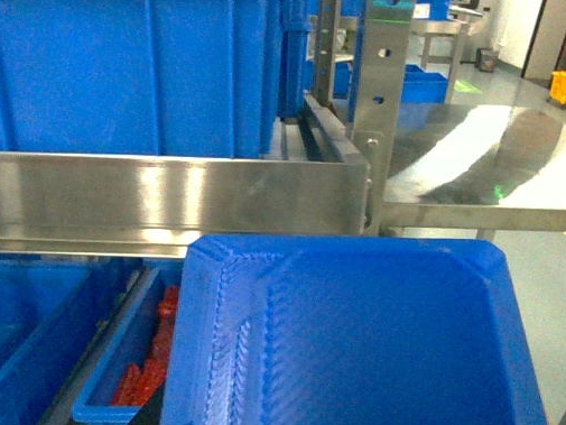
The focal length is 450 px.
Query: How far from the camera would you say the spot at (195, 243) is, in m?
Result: 0.079 m from the camera.
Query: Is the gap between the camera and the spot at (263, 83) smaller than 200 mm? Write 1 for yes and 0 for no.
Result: 0
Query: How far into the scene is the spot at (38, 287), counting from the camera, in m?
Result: It's roughly 1.043 m from the lens.
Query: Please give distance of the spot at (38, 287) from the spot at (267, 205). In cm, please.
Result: Around 85.7 cm.
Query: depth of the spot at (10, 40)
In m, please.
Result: 0.377 m, roughly.
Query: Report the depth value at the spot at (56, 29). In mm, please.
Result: 373 mm, roughly.
